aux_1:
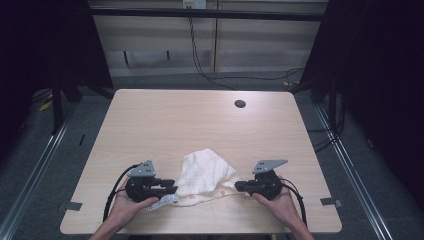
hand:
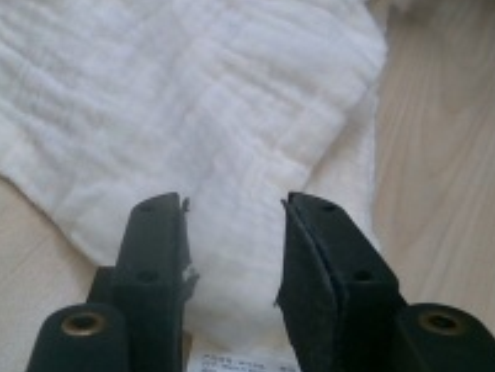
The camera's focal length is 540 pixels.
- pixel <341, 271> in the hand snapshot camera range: 79 millimetres
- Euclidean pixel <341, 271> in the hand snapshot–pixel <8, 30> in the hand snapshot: 139 millimetres
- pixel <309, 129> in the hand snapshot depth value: 184 millimetres
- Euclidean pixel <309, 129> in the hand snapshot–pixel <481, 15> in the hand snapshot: 177 millimetres
